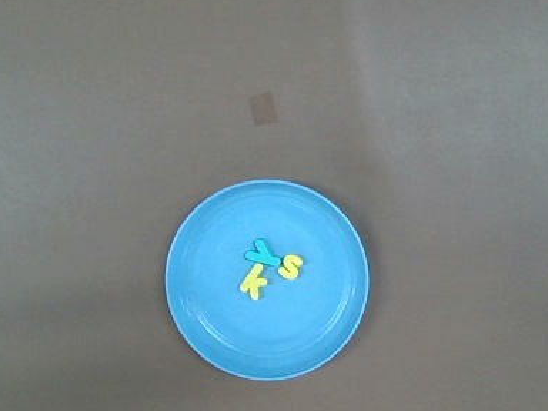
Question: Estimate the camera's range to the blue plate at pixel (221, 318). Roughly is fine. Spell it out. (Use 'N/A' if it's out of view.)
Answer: fifty-five centimetres

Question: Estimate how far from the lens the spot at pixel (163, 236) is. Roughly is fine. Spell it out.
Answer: fifty-six centimetres

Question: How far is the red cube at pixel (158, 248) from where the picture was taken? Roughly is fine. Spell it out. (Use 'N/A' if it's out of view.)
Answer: N/A

